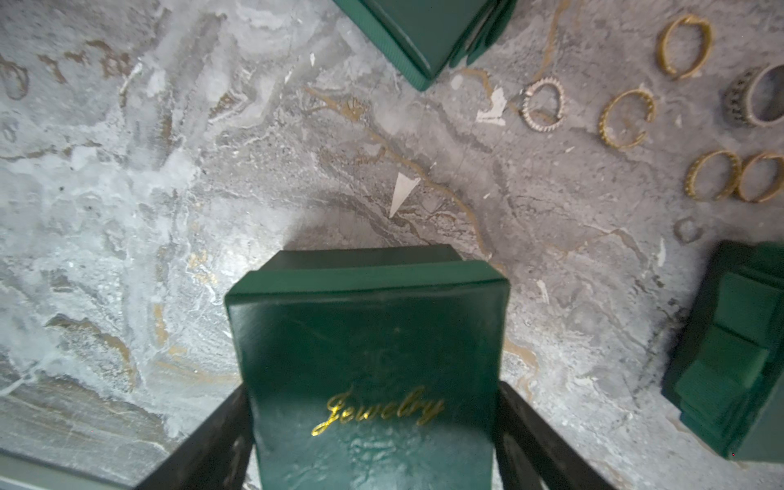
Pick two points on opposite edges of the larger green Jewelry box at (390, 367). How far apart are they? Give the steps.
True size ≈ 7.9 cm
Opposite edges: (239, 367), (499, 367)
Size in the image = 499 - 239 = 260 px
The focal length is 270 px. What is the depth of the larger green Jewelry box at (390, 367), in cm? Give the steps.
Distance = focal length * true size / size in the image = 270 * 7.9 / 260 = 8.2 cm
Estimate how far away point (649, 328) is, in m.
0.14
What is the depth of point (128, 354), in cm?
14.8
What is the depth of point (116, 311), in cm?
14.1
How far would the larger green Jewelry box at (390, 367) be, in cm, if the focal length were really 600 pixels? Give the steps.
Distance = focal length * true size / size in the image = 600 * 7.9 / 260 = 18.2 cm
